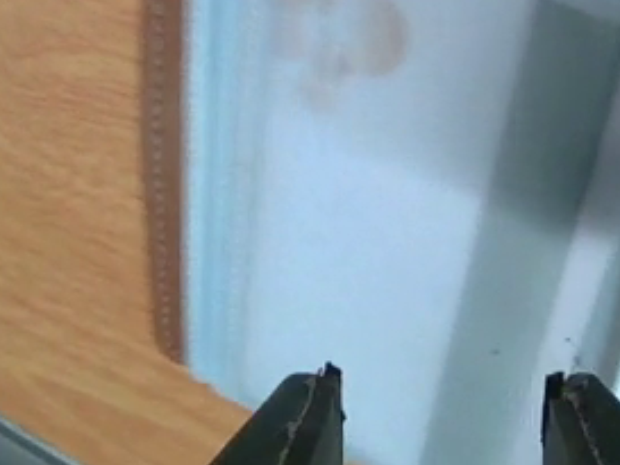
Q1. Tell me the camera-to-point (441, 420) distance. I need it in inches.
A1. 5.6 in

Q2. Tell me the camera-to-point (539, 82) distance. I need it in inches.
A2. 4.2 in

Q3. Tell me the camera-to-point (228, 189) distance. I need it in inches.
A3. 5.8 in

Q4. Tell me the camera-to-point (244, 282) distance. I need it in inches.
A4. 6.1 in

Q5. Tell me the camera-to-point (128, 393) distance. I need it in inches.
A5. 8.2 in

